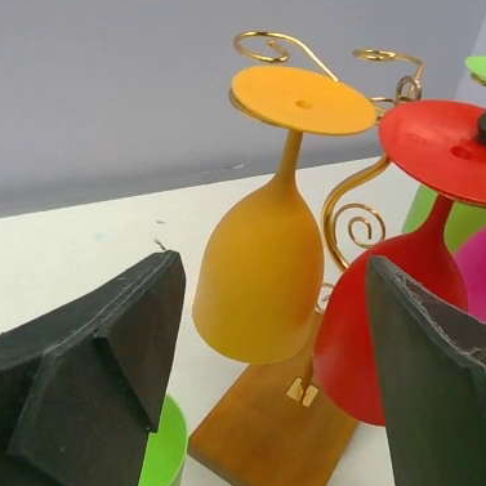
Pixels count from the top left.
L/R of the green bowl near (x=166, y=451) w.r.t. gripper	Left
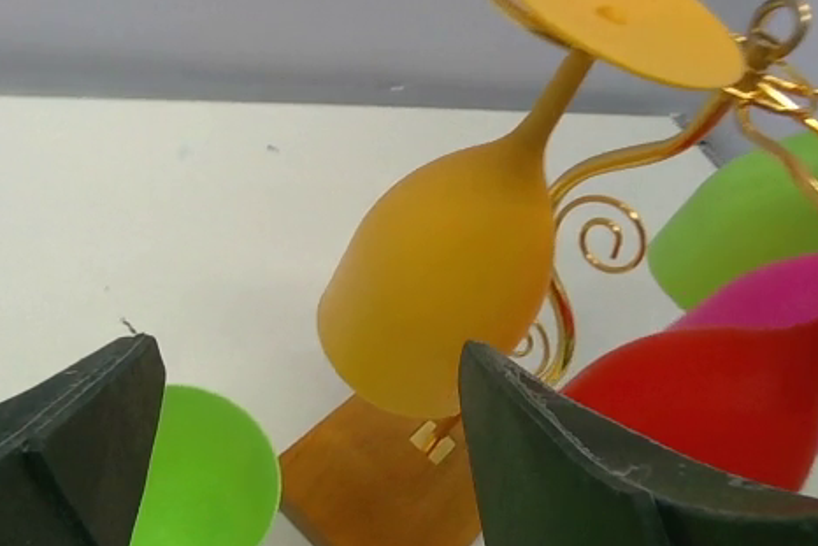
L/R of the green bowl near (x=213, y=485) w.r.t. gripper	Left
